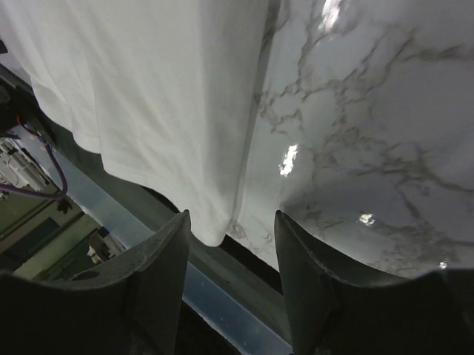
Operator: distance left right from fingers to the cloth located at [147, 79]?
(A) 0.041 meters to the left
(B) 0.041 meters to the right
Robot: A
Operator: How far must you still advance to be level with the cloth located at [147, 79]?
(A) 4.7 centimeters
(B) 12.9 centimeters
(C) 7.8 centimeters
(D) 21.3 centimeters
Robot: A
